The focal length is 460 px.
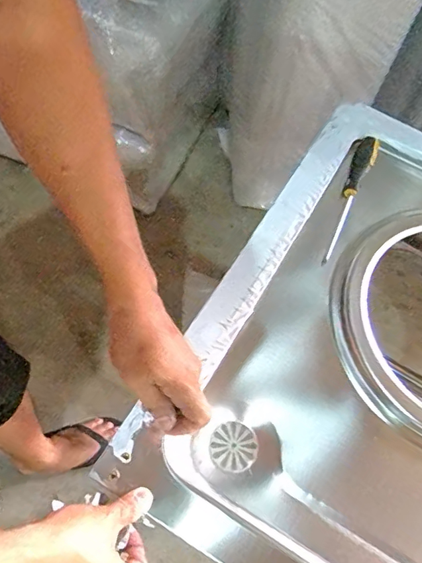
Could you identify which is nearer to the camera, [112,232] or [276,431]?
[112,232]

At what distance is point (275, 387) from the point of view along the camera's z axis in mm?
546

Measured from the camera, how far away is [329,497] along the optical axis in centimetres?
49.2

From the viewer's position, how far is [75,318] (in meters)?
1.314

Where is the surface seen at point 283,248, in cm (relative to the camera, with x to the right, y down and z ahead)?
(9.2, -4.3, 59.2)

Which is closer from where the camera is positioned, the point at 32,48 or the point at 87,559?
the point at 32,48

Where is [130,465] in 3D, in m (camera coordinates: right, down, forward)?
(-0.080, 0.184, 0.458)

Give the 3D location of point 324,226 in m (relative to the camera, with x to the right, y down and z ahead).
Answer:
(0.161, -0.078, 0.651)

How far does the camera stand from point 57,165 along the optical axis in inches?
14.18

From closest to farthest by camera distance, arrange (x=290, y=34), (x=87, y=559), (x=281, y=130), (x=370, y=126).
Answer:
(x=87, y=559)
(x=370, y=126)
(x=290, y=34)
(x=281, y=130)

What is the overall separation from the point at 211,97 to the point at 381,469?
1192 mm

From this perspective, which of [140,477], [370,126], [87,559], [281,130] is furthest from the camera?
[281,130]

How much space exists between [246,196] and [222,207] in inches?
3.49

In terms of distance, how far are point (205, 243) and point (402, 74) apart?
0.690 meters

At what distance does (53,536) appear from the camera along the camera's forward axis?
0.344 meters

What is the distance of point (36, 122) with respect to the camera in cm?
34.3

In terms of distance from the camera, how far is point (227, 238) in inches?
57.72

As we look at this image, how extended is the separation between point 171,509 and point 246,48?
1.118 metres

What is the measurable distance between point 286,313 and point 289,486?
0.669 ft

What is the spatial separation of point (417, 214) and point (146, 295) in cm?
43.8

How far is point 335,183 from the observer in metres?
0.674

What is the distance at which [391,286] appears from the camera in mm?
1429

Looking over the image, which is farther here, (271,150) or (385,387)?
(271,150)
